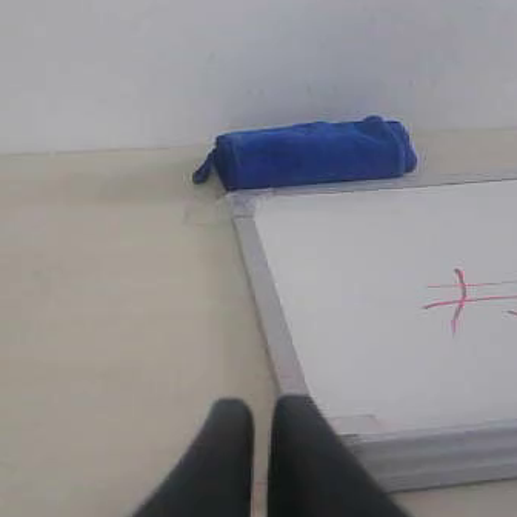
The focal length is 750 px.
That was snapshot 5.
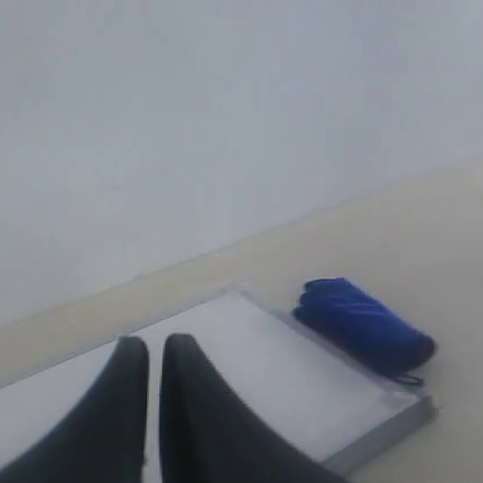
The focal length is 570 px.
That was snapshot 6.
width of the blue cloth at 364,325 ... 70 mm
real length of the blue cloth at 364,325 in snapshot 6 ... 161 mm
